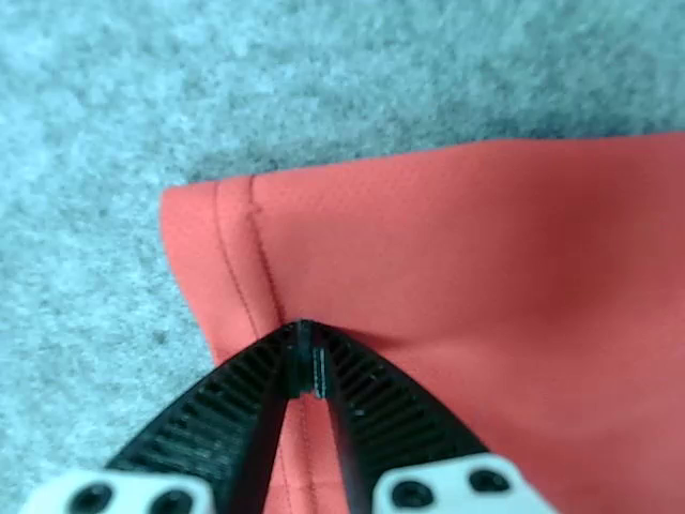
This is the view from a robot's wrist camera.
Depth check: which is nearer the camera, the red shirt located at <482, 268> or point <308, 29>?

Point <308, 29>, by the look of it.

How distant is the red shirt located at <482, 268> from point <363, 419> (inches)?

They're about 1.8 inches apart.

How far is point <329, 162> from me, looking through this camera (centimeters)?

About 10.3 centimeters.

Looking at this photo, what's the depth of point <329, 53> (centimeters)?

That's 9.4 centimeters.

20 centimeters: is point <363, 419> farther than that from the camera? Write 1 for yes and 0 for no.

0

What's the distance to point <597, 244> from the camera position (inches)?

It's about 4.4 inches away.

